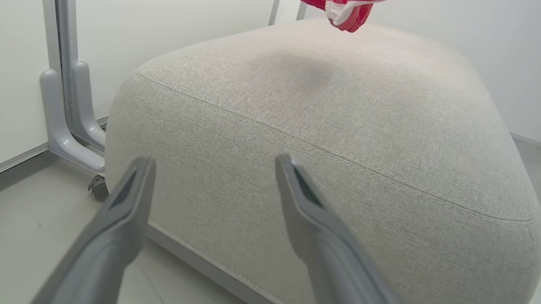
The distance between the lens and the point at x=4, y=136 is 21.3 inches.
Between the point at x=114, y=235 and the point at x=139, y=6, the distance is 32.3 inches.
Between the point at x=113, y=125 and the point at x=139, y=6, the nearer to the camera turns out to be the point at x=113, y=125.
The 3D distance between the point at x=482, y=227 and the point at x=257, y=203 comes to 8.5 inches.
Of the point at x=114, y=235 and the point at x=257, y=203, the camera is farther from the point at x=257, y=203.
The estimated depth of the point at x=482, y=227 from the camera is 12.5 inches.
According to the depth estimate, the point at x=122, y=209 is 3.1 inches from the camera.
